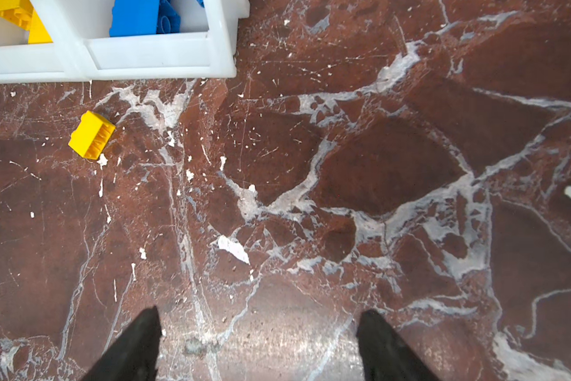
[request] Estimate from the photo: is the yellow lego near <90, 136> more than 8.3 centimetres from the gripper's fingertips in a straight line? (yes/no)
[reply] yes
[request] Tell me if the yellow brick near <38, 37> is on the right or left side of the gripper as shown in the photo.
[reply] left
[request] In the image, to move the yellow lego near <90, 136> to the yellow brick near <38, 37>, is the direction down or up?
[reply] up
